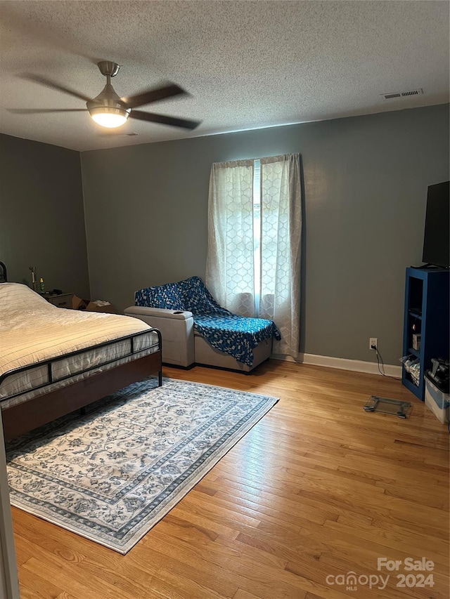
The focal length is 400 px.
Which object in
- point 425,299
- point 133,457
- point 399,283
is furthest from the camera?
point 399,283

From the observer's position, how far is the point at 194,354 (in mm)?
4387

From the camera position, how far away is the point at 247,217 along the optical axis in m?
4.57

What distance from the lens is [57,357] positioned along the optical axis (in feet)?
9.09

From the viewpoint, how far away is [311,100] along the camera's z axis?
3.46 metres

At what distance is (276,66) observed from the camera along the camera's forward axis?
2.75 metres

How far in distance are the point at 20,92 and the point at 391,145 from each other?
3.24 metres

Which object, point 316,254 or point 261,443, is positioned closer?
point 261,443

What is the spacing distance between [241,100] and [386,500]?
10.3ft

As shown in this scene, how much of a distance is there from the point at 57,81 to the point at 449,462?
377cm

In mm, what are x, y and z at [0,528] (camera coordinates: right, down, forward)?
(-575, 586, 1035)

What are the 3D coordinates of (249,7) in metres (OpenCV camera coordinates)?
(0.12, -1.47, 2.03)

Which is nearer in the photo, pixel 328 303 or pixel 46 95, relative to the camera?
pixel 46 95

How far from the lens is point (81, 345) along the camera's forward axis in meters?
2.99

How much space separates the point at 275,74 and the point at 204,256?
246 centimetres

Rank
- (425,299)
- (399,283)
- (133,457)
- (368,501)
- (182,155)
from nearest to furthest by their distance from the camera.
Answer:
(368,501) < (133,457) < (425,299) < (399,283) < (182,155)

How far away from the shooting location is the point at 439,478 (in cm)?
235

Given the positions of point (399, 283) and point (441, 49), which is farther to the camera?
point (399, 283)

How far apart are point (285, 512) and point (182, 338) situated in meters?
2.38

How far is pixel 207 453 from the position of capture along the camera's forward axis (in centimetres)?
265

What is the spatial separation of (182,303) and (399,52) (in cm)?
310

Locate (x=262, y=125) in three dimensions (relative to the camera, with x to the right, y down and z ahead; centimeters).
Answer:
(40, -185, 430)

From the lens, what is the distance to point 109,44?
243cm
